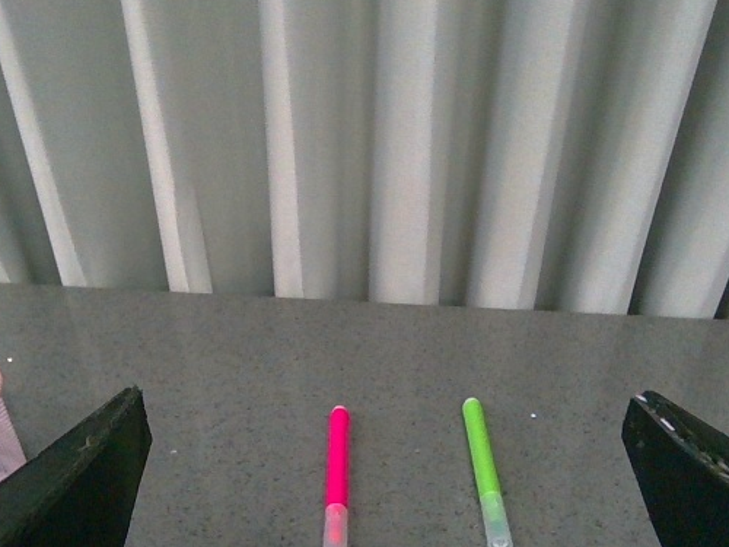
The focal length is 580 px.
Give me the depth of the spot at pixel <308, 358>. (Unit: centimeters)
Approximately 56cm.

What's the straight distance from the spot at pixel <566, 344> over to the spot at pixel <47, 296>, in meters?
Close to 0.57m.

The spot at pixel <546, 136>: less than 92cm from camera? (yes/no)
yes

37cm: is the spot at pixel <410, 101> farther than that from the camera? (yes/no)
yes

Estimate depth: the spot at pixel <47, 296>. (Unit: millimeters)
I'd estimate 642mm.

